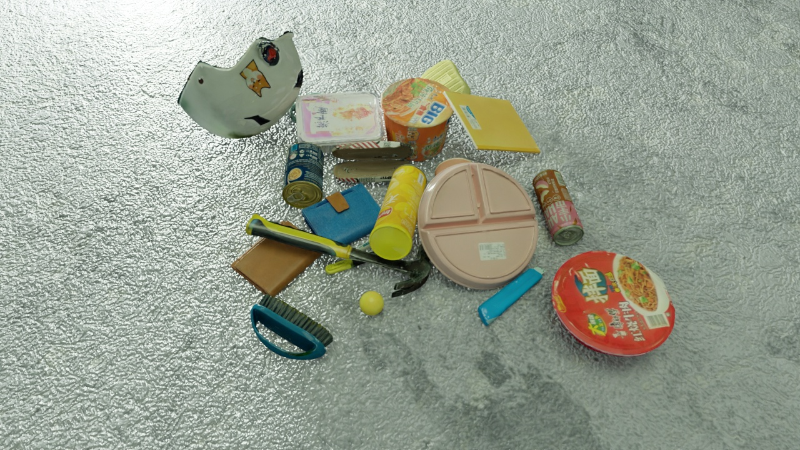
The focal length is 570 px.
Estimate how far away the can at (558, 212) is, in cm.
107.4
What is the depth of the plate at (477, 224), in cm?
99.6
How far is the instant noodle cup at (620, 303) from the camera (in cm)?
93.2
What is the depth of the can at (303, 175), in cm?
110.3
